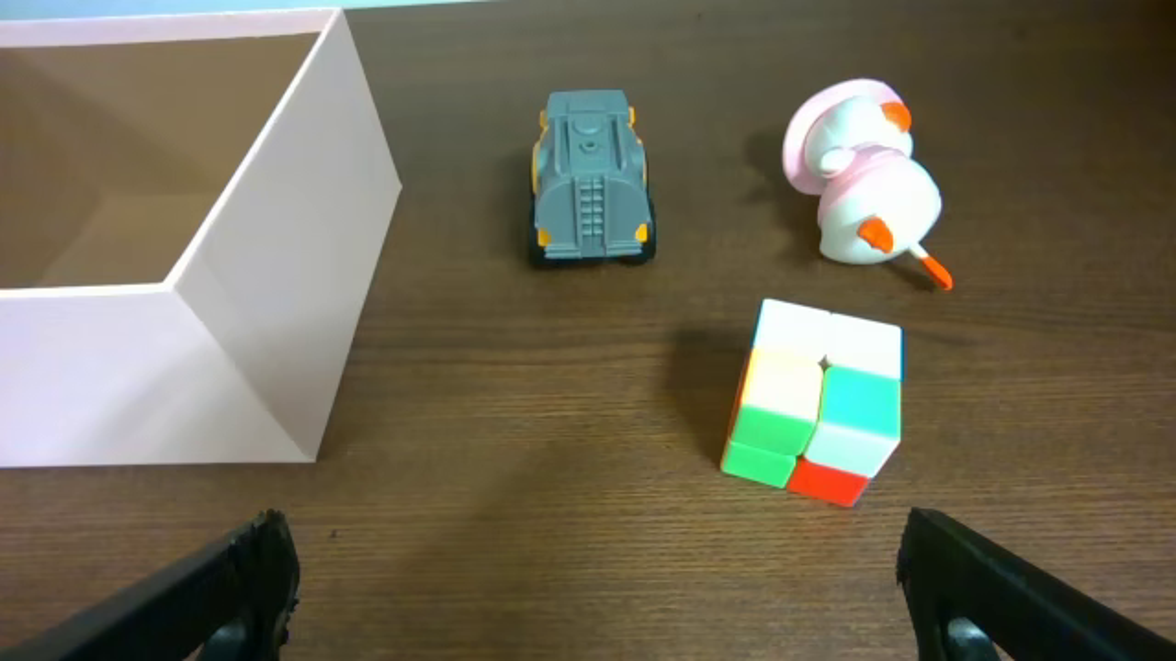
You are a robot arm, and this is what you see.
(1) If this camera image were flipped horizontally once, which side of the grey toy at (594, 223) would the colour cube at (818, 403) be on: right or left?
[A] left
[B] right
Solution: [A]
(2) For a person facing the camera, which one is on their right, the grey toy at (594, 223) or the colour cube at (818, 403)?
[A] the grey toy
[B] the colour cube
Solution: [A]
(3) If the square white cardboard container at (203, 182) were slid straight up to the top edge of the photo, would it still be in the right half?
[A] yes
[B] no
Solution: [B]
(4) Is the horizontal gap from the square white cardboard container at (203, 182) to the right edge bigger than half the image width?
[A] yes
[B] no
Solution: [A]
